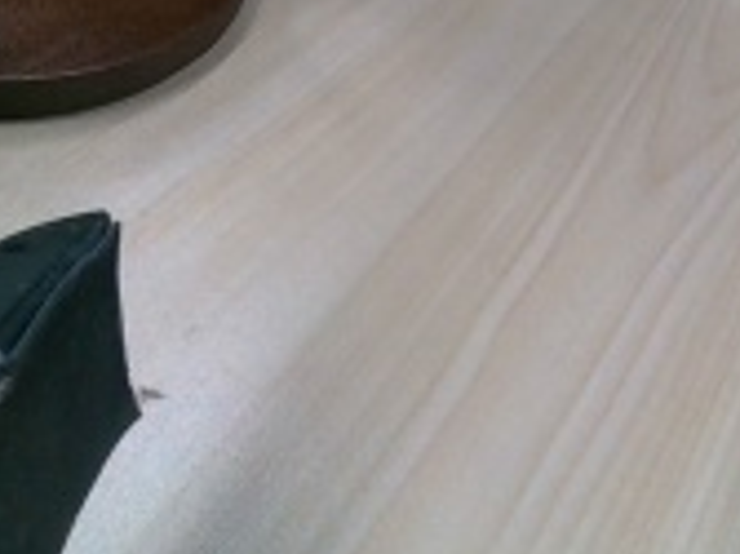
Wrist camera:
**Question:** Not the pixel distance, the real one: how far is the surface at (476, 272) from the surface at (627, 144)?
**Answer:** approximately 2.3 inches

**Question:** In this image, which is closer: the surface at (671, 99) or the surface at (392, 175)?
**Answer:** the surface at (392, 175)

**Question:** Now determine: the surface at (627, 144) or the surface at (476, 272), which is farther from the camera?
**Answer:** the surface at (627, 144)

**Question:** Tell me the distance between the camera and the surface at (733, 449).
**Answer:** approximately 7.1 inches

